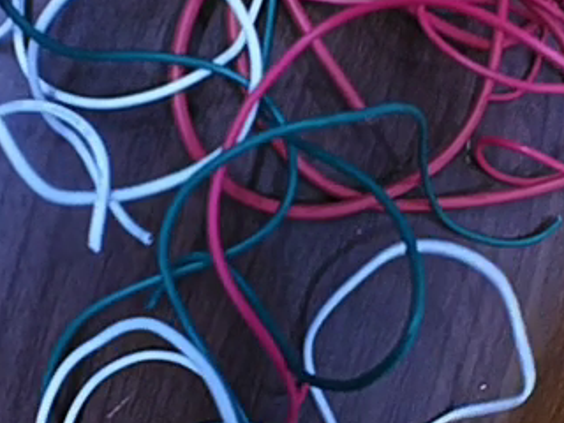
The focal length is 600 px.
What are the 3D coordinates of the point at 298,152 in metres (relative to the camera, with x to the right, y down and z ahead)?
(0.004, -0.013, 0.133)

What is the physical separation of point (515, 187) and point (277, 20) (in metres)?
0.074

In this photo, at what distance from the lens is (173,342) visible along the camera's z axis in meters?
0.126

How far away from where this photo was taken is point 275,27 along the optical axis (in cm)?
12.9

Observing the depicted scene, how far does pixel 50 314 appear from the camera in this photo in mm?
118

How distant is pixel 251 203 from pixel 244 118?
0.018 m

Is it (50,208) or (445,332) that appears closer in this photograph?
(50,208)

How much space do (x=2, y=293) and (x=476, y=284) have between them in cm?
11.7

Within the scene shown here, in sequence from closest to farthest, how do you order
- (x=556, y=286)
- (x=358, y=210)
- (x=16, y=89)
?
(x=16, y=89), (x=358, y=210), (x=556, y=286)

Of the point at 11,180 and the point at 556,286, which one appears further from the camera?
the point at 556,286

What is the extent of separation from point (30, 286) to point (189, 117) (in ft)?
0.158

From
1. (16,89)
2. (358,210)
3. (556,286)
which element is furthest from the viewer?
(556,286)

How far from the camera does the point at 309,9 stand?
0.433 ft

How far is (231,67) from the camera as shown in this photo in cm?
12.5

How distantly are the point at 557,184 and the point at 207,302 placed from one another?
9.4cm

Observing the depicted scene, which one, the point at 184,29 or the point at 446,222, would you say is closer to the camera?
the point at 184,29

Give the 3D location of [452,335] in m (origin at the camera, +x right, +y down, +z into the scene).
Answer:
(0.045, 0.033, 0.153)

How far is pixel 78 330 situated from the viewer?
0.120 meters

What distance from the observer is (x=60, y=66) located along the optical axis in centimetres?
11.4

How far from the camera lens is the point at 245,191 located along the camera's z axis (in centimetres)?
12.8

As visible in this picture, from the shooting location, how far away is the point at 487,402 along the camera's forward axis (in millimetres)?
160

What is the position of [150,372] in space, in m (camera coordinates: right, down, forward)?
(-0.029, 0.035, 0.126)
